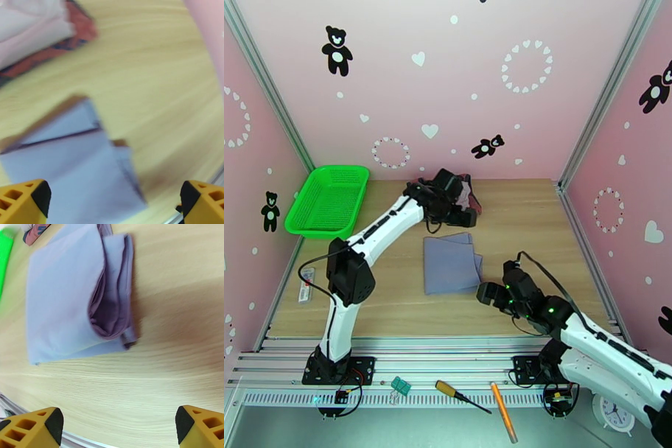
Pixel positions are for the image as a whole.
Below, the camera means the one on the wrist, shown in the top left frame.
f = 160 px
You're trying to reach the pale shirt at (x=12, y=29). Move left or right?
Left!
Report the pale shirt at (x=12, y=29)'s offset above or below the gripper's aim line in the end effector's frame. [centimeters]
12.7 centimetres up in the tool frame.
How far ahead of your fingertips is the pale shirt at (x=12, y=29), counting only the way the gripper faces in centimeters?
16.3 centimetres in the pointing direction.
